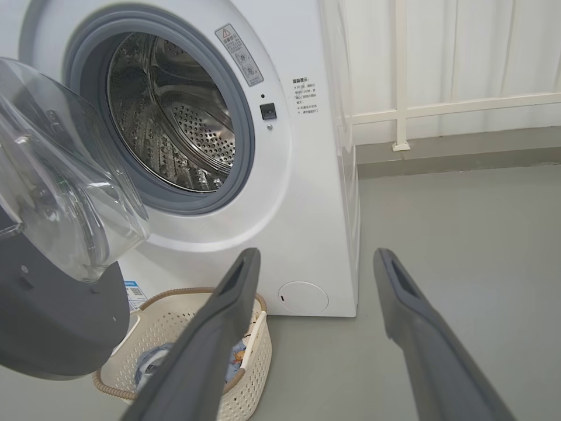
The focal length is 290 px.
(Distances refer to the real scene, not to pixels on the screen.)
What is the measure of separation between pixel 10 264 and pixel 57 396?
601mm

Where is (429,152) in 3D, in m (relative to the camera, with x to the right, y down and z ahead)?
(0.571, -0.222, 1.066)

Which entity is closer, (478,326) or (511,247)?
(478,326)

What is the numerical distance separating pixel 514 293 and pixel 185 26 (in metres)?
0.75

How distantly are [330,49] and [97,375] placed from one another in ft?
1.96

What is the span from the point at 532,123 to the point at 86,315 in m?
1.48

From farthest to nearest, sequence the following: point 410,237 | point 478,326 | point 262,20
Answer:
point 410,237 → point 478,326 → point 262,20

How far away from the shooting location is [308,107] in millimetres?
376

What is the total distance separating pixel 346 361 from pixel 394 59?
99.6cm

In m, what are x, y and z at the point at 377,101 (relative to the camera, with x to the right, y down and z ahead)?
(0.378, -0.425, 1.095)

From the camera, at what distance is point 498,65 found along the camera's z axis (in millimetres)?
926

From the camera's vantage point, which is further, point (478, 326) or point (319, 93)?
point (478, 326)

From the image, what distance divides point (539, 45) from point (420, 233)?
31.01 inches

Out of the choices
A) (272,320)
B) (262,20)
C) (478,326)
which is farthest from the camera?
(272,320)

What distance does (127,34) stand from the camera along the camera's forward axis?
17.76 inches

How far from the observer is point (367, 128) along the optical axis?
3.872ft

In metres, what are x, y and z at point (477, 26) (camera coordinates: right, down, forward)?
(0.656, -0.617, 0.890)

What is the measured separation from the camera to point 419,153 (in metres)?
1.08

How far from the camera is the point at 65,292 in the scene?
252mm

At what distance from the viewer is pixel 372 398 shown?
0.46m

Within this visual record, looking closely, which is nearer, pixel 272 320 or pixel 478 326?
pixel 478 326

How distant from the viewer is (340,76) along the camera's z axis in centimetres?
46.0

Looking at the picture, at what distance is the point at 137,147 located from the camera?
582mm
